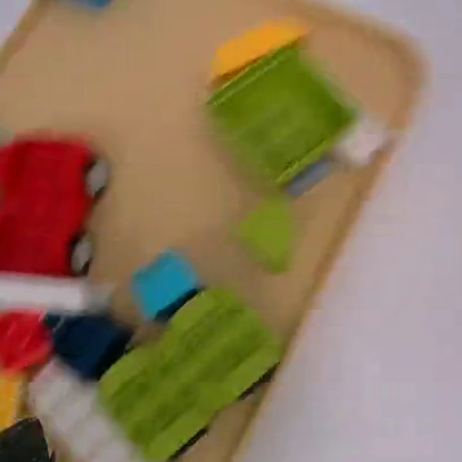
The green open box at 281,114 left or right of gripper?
right
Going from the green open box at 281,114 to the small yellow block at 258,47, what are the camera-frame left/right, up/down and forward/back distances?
left: 0.5 inches, up: 1.7 inches and forward: 0.2 inches
